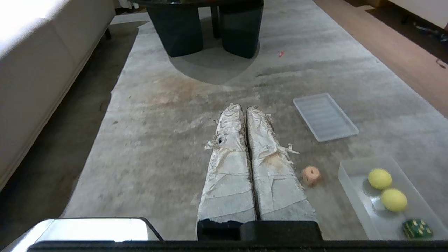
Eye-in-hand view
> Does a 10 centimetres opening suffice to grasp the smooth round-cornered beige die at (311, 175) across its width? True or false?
True.
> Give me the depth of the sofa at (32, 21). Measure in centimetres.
94.1 centimetres or so.
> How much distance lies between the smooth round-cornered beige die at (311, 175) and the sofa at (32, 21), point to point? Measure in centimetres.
I'd say 127.4 centimetres.
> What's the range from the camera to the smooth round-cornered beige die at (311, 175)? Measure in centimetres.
Somewhere near 76.4 centimetres.
